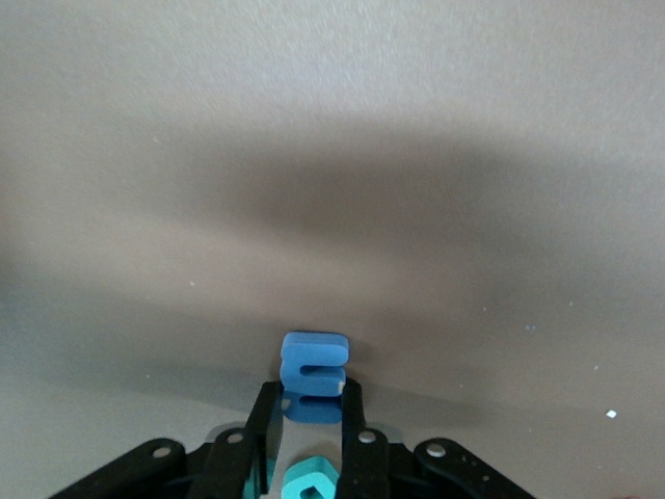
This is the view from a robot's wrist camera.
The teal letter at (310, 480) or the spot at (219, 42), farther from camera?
The teal letter at (310, 480)

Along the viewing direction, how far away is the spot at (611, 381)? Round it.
15 cm

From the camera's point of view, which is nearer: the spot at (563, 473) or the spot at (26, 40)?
The spot at (26, 40)

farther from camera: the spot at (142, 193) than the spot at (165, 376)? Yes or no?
No

